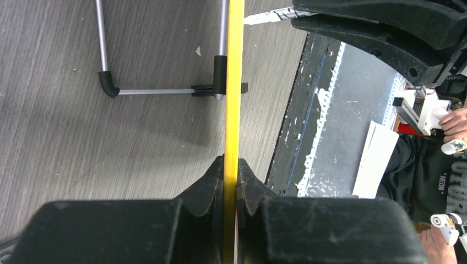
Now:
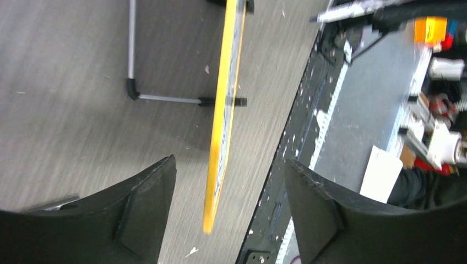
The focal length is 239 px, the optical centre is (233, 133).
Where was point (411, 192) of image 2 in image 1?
[402, 160]
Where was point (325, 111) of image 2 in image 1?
[326, 88]
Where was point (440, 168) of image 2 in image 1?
[429, 135]
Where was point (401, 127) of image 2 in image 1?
[396, 97]
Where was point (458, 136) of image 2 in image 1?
[448, 103]
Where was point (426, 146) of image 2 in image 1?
[417, 114]
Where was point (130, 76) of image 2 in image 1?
[104, 68]
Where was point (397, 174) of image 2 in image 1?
[393, 145]
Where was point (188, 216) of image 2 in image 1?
hidden
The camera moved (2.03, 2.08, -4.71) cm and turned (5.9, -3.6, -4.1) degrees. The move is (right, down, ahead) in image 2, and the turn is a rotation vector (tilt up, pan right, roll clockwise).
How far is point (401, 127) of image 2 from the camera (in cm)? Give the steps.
Match in image 1: (396, 97)
Lens distortion: small
With the camera's turn undone = (396, 97) rotated by (-5.9, 3.6, 4.1) degrees = (419, 133)
Shift in x = 419 - 401 = 18 px
Pixels from centre = 419 - 233 = 186 px
Depth = (focal length * move right - pixels from centre * move ahead) / shift = (239 * 2.03 - 186 * (-4.71)) / 18 = (485.17 - (-876.06)) / 18 = 1361.23 / 18 = 75.6 cm
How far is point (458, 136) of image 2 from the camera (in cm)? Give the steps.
Match in image 1: (448, 103)
Lens distortion: small
With the camera's turn undone = (448, 103) rotated by (-5.9, 3.6, 4.1) degrees = (477, 144)
Shift in x = 477 - 458 = 19 px
Pixels from centre = 477 - 233 = 244 px
Depth = (focal length * move right - pixels from centre * move ahead) / shift = (239 * 2.03 - 244 * (-4.71)) / 19 = (485.17 - (-1149.24)) / 19 = 1634.41 / 19 = 86.0 cm
